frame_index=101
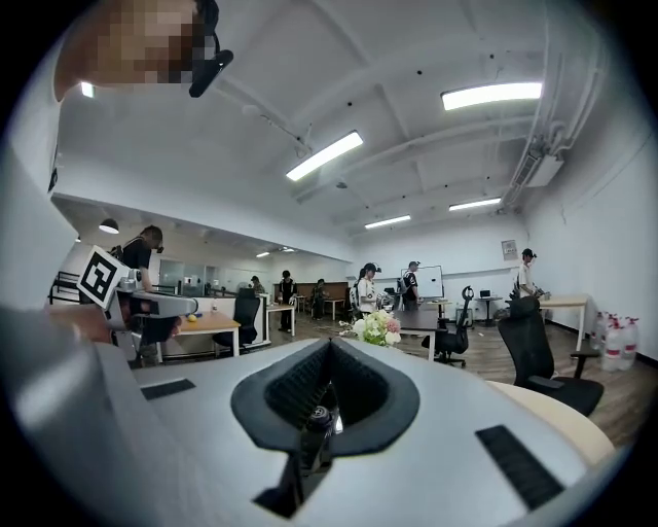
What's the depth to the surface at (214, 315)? 1.85 m.
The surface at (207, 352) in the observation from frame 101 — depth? 1.93 m.
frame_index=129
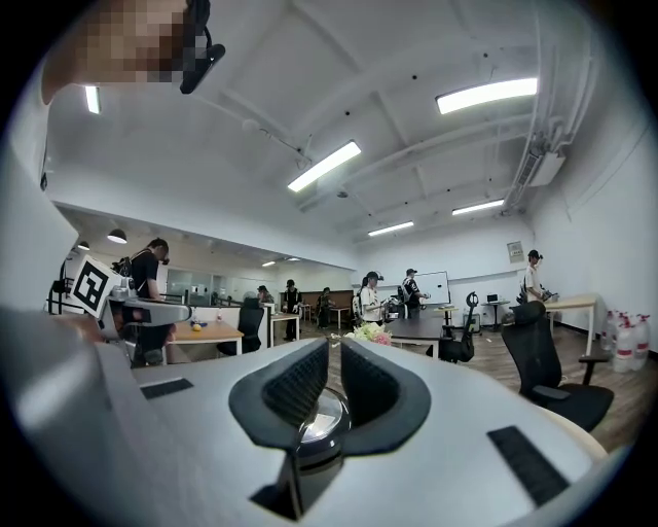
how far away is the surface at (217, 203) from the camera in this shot 2.44 m.
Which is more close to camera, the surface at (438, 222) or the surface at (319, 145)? The surface at (319, 145).
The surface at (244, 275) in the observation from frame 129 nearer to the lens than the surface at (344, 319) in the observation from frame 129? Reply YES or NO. YES.
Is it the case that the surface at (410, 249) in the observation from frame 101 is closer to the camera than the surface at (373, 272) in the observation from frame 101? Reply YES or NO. NO.
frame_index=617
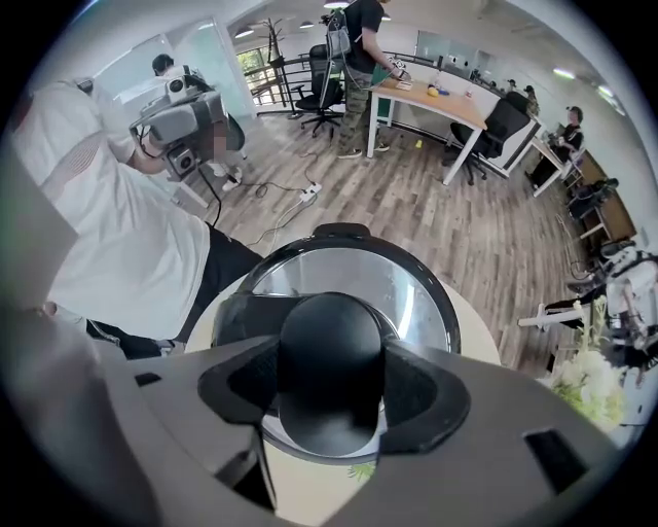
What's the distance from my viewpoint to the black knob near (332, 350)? 0.09 m.
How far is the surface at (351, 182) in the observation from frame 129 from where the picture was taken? 3.15 m.
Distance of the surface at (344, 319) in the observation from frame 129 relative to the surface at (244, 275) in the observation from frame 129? 4.24 m.
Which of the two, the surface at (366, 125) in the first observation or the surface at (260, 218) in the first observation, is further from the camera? The surface at (260, 218) in the first observation.
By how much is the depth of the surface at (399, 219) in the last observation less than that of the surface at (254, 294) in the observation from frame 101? 1.11 m.
